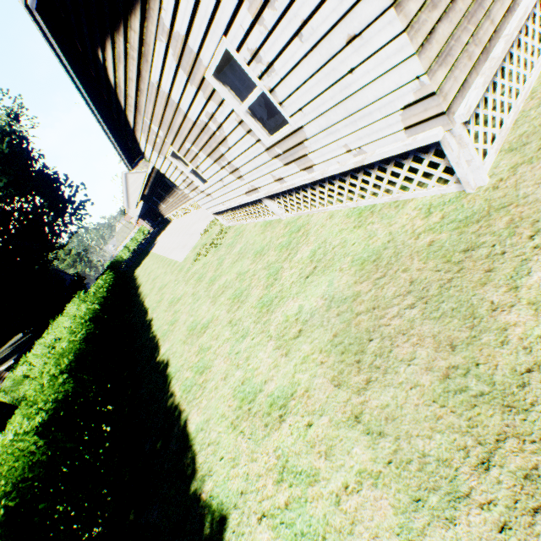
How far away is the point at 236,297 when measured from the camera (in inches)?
278

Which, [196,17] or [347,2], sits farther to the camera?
[196,17]

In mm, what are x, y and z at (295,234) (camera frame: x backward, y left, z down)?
(-6781, -625, -901)

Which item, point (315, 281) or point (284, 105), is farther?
point (315, 281)

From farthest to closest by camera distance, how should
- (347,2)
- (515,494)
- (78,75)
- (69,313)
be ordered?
(69,313), (78,75), (347,2), (515,494)

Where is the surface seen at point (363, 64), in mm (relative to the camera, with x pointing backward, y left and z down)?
(-3070, -1051, -2336)

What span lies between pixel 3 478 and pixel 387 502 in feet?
17.7

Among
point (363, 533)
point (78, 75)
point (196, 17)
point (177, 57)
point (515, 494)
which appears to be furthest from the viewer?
point (78, 75)

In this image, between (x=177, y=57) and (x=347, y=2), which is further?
(x=177, y=57)

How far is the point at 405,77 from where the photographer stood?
2932 millimetres

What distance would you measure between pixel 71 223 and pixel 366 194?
35.1 metres

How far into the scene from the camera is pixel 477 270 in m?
2.96

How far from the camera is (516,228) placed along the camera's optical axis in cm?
292

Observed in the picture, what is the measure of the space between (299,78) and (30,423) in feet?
26.0

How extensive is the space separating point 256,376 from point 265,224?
5.46 meters

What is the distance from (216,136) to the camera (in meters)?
6.21

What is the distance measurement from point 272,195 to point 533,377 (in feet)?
20.6

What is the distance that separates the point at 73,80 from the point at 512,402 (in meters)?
10.1

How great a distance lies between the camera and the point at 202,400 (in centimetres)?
527

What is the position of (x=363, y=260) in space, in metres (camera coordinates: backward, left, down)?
(-4.37, -1.51, -0.16)

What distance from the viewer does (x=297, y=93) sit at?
3922mm

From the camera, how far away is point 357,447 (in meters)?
2.74

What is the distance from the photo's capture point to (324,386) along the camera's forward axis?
3.46 meters
